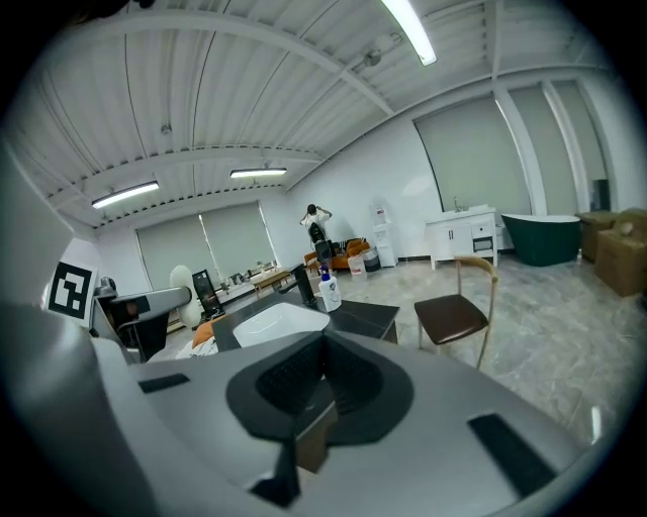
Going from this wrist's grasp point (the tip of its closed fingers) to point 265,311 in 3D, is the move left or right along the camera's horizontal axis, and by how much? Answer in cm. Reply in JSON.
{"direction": "left", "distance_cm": 30.2}

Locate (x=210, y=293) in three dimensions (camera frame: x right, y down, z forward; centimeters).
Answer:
(-243.0, 76.8, 275.5)

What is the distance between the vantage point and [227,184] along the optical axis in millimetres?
3133

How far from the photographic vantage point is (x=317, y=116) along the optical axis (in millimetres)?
1898

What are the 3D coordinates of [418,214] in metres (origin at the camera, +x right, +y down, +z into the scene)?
(1.647, -0.759, 2.388)

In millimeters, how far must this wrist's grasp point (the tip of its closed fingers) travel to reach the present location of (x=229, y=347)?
540

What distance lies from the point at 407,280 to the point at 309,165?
347.3cm

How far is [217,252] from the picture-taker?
3.487 meters

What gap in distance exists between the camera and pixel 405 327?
47.62 inches

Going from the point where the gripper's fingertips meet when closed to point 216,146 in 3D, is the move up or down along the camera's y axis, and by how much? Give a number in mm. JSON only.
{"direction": "up", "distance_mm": 1779}

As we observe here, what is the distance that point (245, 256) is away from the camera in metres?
3.935

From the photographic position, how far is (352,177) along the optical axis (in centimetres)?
302.3

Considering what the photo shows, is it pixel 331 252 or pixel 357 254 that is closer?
pixel 357 254

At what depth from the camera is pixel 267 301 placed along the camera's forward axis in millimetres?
840

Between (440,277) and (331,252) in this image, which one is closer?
(440,277)

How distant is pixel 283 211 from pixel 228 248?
1993 millimetres

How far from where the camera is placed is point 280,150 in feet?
8.254

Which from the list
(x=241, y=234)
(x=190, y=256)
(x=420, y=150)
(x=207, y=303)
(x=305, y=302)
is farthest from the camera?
(x=241, y=234)

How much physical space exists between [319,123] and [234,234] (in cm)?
335.6

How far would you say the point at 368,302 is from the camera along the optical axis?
185.2 cm

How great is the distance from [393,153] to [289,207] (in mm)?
3420

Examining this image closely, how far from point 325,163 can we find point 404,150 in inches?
74.69

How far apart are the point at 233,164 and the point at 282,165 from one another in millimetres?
1181

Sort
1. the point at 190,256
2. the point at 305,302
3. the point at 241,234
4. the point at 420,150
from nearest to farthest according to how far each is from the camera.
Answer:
the point at 305,302, the point at 420,150, the point at 190,256, the point at 241,234

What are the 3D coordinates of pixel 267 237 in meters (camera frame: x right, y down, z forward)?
(-1.714, -0.588, 4.356)

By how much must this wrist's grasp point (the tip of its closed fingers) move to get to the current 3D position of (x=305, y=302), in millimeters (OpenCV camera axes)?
(-78, 149, 553)
